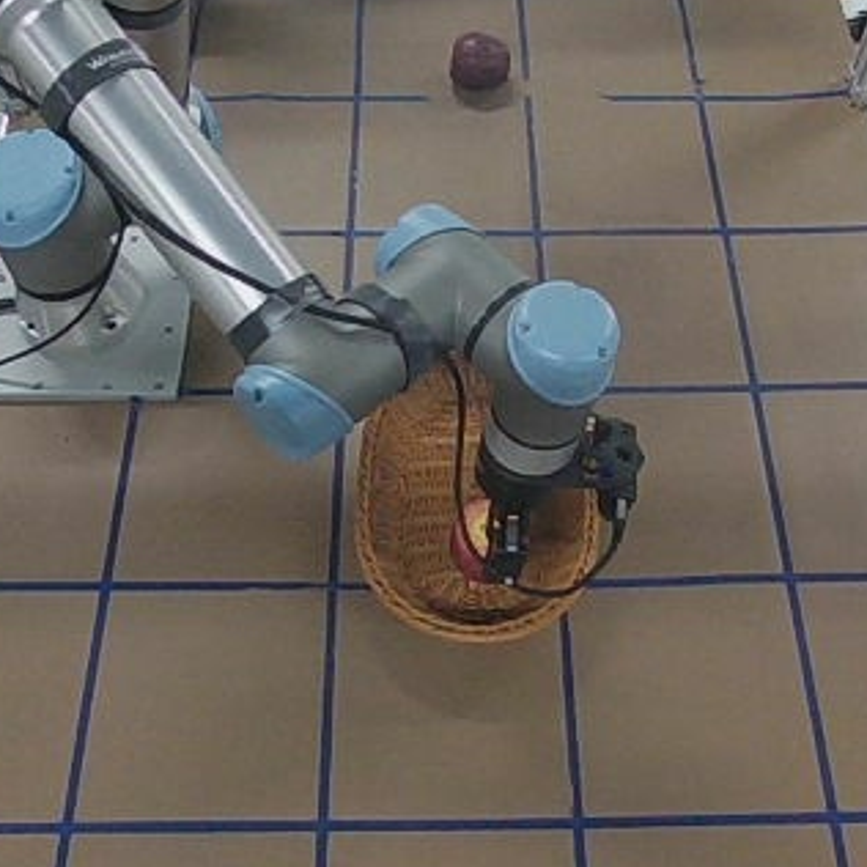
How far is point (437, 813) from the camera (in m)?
0.949
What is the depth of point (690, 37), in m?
1.475
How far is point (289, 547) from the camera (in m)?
1.083
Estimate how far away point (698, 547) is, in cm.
107.9
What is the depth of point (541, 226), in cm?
130.0
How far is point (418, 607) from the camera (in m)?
0.981
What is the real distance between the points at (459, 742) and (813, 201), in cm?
83.2
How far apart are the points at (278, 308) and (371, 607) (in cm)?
45.9
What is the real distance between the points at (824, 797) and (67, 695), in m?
0.738
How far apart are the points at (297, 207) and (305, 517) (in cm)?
45.3
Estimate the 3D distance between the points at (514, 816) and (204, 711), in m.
0.317
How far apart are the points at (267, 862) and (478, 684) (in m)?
0.257
